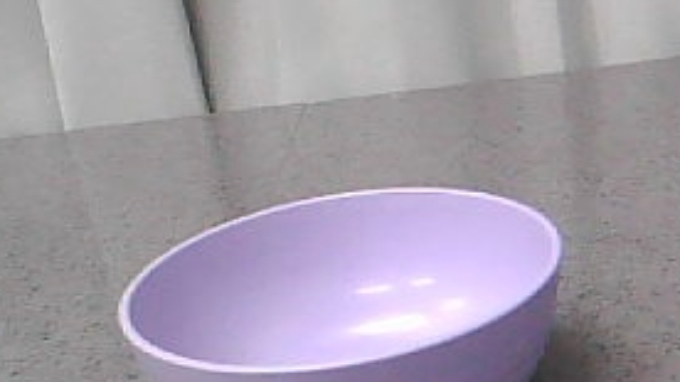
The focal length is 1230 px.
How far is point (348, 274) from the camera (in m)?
0.43
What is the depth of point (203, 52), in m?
0.81
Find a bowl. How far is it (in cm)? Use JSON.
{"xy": [311, 331], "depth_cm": 42.2}
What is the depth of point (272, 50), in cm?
81.2
